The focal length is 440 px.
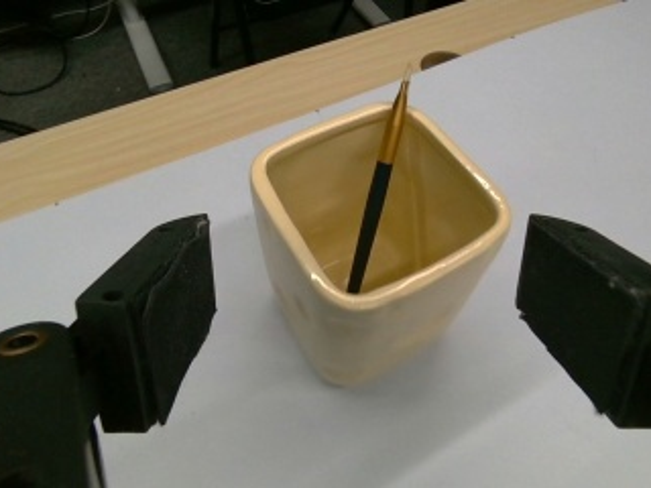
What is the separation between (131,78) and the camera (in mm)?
1339

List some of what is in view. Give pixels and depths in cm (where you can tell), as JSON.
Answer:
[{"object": "brush", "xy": [375, 200], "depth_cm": 19.7}, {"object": "cup", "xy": [377, 245]}]

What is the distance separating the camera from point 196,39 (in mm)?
1443

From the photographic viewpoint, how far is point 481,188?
0.17 m

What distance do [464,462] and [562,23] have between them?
0.41m

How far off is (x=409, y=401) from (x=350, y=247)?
3.60 inches

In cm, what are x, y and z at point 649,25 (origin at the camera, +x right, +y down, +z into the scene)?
(31.6, -21.3, 41.6)

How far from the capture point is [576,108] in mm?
354

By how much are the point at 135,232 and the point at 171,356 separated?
234 millimetres

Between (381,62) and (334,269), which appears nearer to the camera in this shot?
(334,269)

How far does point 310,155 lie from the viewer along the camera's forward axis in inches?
7.49

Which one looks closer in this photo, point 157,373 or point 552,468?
point 157,373

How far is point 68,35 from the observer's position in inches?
56.81

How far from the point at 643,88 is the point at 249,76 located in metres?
0.35

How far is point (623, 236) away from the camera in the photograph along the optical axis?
11.38 inches

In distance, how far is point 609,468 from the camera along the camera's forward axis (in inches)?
8.53

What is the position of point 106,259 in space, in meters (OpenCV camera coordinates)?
(-0.138, 0.010, 0.280)
